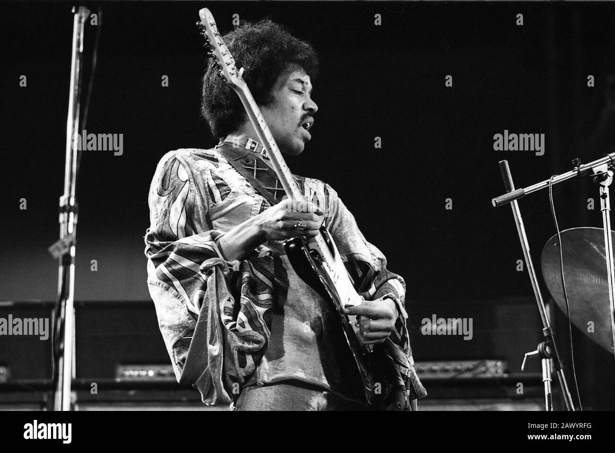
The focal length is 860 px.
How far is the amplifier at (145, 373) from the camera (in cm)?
293.6
